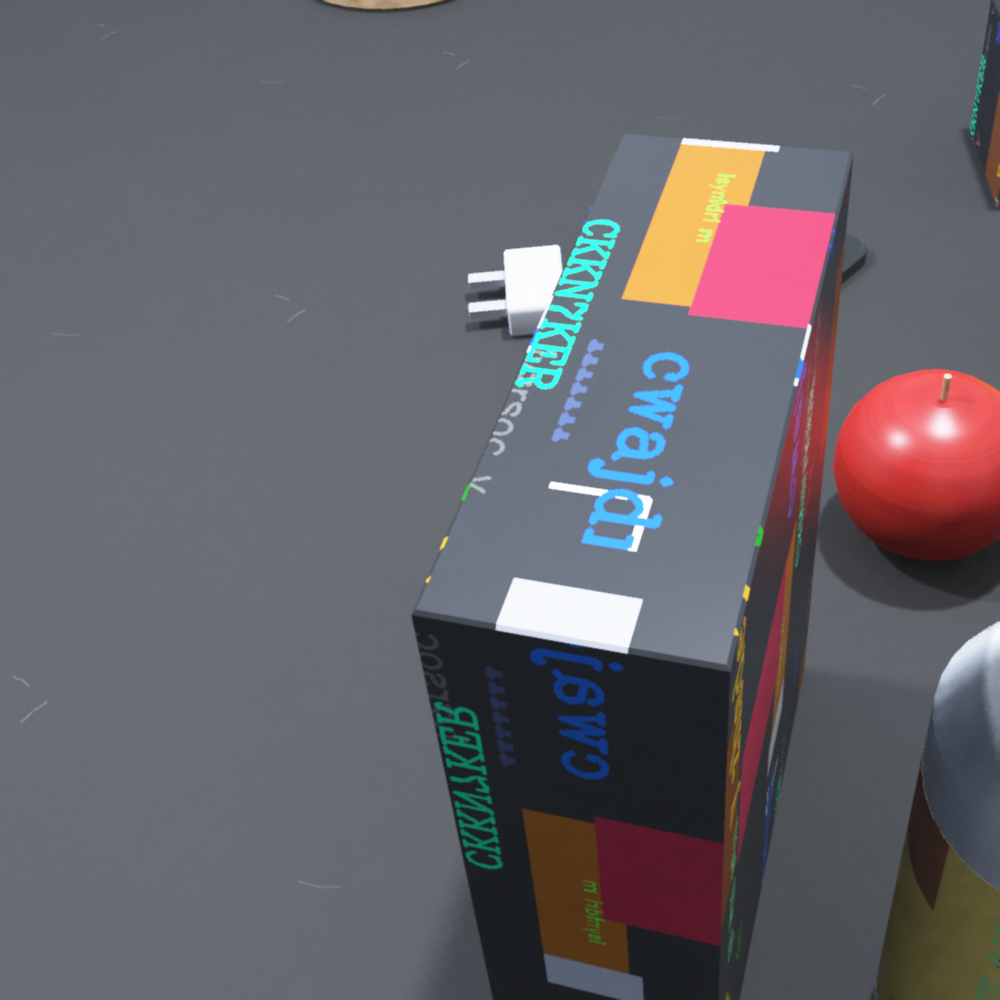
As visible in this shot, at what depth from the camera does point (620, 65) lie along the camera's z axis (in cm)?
80.7

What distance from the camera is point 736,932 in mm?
363

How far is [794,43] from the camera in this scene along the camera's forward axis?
2.644 ft

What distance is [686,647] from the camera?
25.0cm

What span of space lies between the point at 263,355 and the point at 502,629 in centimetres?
42.0

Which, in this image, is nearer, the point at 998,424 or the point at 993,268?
the point at 998,424

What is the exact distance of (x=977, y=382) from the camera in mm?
509

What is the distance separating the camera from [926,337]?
62.0 cm

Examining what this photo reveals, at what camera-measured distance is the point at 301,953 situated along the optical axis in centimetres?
44.5

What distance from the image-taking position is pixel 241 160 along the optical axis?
30.44 inches

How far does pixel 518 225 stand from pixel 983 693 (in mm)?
454

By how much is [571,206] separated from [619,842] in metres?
0.469

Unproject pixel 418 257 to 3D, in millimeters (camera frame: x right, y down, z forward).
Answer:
(-40, -118, 696)

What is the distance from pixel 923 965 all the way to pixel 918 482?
0.615 feet

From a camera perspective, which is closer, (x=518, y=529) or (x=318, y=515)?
(x=518, y=529)

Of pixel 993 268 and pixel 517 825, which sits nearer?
pixel 517 825

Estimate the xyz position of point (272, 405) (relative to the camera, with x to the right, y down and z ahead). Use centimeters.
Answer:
(-10.0, -4.1, 62.9)
